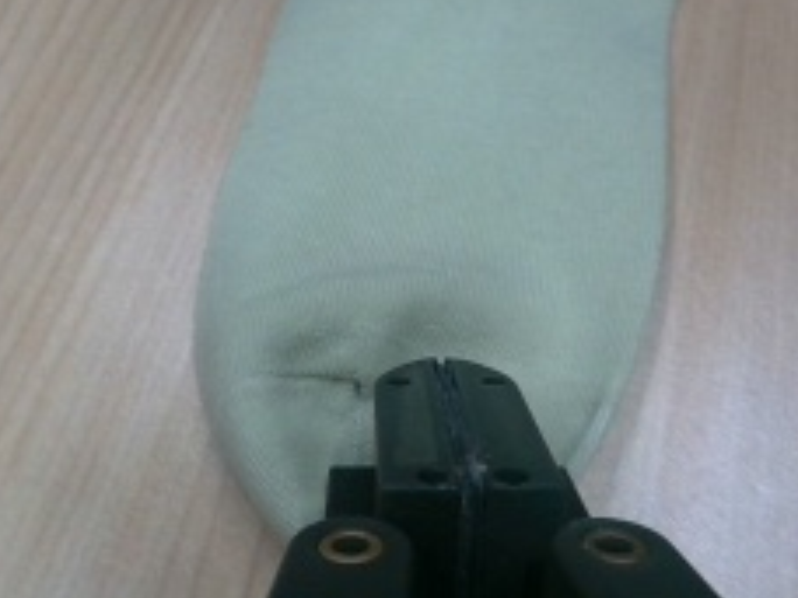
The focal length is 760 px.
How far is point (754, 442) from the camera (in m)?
0.112
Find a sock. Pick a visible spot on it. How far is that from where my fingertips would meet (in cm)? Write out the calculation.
Where the fingertips would meet: pixel (432, 453), depth ≈ 11.4 cm
Sock: pixel (442, 211), depth ≈ 11.5 cm
Forward = object depth - fingertip depth = 11.5 - 11.4 = 0.1 cm
Right of the fingertips ≈ 0.2 cm
Down from the fingertips ≈ -3.7 cm
Straight-line distance = √(forward² + right² + down²) = √(0.1² + 0.2² + (-3.7)²) = 3.7 cm
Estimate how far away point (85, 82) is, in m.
0.155
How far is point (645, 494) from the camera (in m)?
0.110
